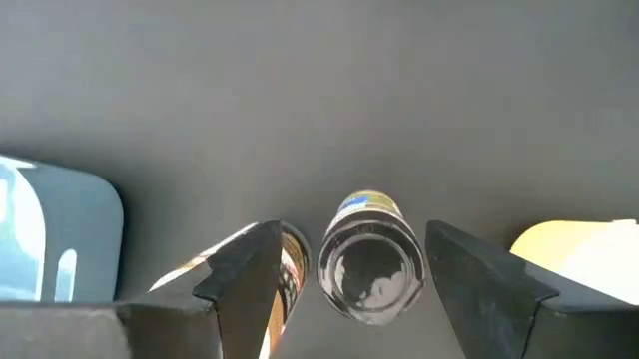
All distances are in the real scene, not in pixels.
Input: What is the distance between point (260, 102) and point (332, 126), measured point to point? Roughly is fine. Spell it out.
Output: six centimetres
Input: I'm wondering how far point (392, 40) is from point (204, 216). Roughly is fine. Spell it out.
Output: nineteen centimetres
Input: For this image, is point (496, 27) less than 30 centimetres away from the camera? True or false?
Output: true
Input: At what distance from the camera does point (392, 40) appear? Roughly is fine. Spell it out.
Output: twenty-three centimetres
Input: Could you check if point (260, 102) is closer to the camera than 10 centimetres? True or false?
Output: false
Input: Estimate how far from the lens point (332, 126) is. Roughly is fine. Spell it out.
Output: twenty-four centimetres
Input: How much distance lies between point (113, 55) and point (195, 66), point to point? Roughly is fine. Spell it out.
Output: seven centimetres
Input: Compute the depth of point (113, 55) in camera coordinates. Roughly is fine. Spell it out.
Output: twenty-five centimetres
